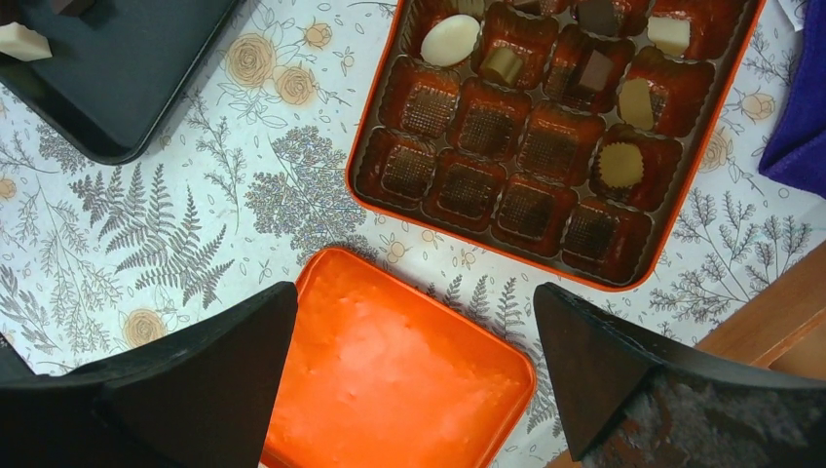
Question: sideways offset the orange lid at (405, 390) vs gripper
[centimetres] Leave out the unit. Count right as positive.
Answer: -0.8

Question: Would the tool's pointing direction hit within 3 cm of the chocolate at (500, 68)? (Y/N)
Answer: N

Question: Align with the orange box at (471, 121): left or right?
Answer: right

Question: find the forward offset of the purple cloth at (793, 163) from the fingertips along the gripper's pointing direction
[centimetres] Leave out the unit.
Answer: 11.1

Question: Sideways adjustment for the black tray at (101, 90) in centimetres? Leave out the unit. Count right as positive.
Answer: -25.2

